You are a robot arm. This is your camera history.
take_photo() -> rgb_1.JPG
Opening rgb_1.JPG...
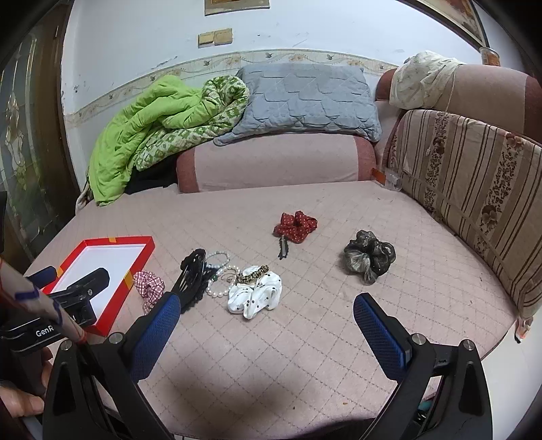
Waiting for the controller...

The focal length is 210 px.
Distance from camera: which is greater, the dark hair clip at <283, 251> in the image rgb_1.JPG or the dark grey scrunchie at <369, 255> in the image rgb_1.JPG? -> The dark hair clip
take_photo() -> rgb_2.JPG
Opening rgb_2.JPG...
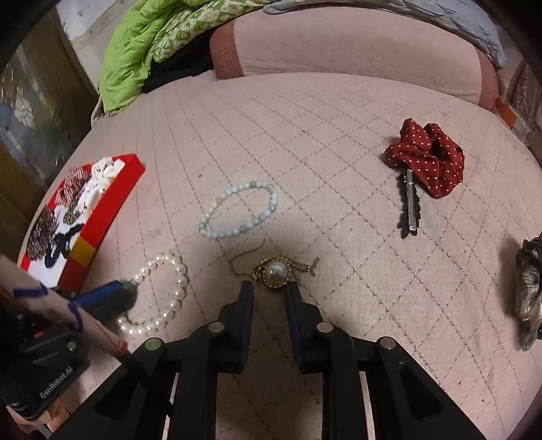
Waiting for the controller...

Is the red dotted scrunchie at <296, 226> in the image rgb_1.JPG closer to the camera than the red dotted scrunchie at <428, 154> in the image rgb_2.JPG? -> No
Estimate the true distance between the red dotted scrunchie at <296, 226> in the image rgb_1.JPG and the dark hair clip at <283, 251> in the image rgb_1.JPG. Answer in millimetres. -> 75 millimetres
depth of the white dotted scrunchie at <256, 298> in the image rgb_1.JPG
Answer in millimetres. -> 268 millimetres
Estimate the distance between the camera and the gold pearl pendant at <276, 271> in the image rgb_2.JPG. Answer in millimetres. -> 130 millimetres
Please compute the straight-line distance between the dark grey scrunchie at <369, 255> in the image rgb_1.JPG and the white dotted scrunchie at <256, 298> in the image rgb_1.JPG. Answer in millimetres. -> 211 millimetres
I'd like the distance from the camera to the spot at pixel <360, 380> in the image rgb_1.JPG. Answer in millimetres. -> 190 millimetres
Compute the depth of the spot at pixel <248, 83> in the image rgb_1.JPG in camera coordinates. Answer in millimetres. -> 673 millimetres
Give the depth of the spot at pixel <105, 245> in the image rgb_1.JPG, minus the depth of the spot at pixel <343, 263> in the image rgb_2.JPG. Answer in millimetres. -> 308 millimetres
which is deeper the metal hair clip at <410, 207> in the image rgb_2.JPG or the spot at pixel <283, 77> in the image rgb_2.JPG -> The spot at pixel <283, 77> in the image rgb_2.JPG
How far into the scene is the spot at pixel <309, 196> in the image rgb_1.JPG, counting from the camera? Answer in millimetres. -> 639 millimetres
